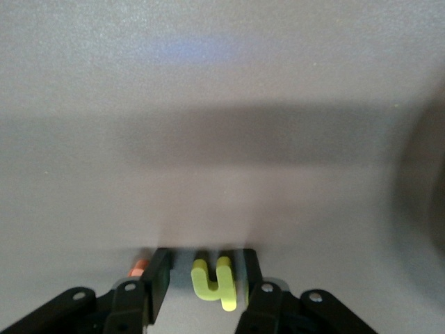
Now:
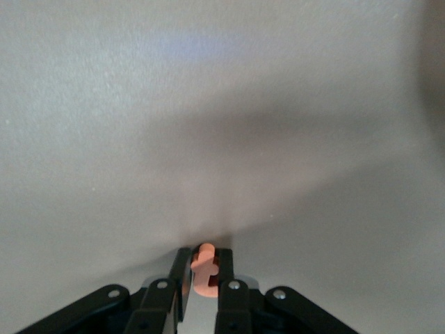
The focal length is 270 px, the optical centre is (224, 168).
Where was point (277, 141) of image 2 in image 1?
[244, 185]
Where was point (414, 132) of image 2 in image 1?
[376, 217]
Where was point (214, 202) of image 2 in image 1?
[165, 222]
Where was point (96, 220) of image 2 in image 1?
[40, 203]
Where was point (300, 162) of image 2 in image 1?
[260, 211]
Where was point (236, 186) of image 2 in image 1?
[191, 214]
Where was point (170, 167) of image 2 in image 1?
[131, 176]
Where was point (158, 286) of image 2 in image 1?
on the gripper
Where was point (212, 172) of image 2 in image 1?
[171, 194]
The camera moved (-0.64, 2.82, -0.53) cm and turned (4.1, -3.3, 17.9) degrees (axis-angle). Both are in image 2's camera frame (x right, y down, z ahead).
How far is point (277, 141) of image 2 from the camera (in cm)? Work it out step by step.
Match in image 1: (244, 185)
Lens distortion: small
Corrected for the turn = (244, 185) rotated by (-4.1, 3.3, -17.9) degrees = (267, 195)
Parallax in y = 195 - 141 = 54 px
Pixels from centre = 195 - 168 = 27 px
Depth = (focal length * move down - pixels from centre * move ahead) / parallax = (270 * 2.82 - 27 * (-0.53)) / 54 = (761.4 - (-14.31)) / 54 = 775.71 / 54 = 14.4 cm
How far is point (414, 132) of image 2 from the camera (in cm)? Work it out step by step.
Match in image 1: (376, 217)
Lens distortion: small
Corrected for the turn = (376, 217) rotated by (-4.1, 3.3, -17.9) degrees = (410, 185)
Parallax in y = 185 - 132 = 53 px
Pixels from centre = 185 - 168 = 17 px
Depth = (focal length * move down - pixels from centre * move ahead) / parallax = (270 * 2.82 - 17 * (-0.53)) / 53 = (761.4 - (-9.01)) / 53 = 770.41 / 53 = 14.5 cm
